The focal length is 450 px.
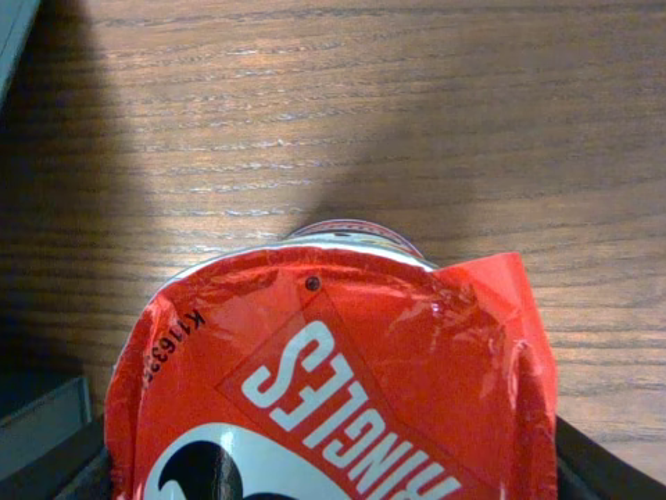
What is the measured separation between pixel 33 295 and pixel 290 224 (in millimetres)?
112

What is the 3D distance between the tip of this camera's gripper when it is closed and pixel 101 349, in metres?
0.122

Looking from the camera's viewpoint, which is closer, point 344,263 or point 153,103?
point 344,263

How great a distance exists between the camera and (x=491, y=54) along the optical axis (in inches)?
5.81

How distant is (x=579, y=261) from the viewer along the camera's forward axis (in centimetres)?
15.1

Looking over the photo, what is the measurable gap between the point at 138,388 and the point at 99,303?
129mm

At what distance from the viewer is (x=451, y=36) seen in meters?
0.149

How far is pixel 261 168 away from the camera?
0.530ft

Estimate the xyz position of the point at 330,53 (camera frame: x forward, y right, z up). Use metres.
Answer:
(0.154, -0.001, 0.067)

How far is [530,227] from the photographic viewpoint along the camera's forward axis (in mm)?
152

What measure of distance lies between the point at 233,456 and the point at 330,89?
0.127 metres

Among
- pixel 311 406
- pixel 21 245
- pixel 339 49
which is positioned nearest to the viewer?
pixel 311 406

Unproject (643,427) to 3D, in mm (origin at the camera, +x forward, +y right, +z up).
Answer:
(154, 104, -60)

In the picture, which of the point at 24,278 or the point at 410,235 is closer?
the point at 410,235

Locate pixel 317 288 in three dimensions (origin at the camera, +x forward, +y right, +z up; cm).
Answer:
(6.1, -0.2, -0.5)

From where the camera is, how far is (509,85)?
148 millimetres

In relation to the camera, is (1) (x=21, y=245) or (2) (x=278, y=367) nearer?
(2) (x=278, y=367)

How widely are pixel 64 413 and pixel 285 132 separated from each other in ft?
0.437

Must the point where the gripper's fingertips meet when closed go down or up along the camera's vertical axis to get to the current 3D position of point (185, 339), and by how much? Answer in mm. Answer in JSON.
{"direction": "up", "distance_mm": 22}

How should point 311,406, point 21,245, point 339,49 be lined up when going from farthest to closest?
point 21,245 → point 339,49 → point 311,406

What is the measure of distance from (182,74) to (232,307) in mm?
129

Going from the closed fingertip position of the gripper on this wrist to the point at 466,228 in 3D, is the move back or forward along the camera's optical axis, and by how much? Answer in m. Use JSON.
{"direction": "forward", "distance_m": 0.060}

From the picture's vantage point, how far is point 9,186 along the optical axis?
175 mm

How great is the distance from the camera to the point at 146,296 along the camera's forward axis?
17.3cm

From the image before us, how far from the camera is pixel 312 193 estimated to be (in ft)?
0.525

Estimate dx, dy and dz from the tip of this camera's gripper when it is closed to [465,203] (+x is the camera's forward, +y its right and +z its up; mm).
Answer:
(59, 48, 50)
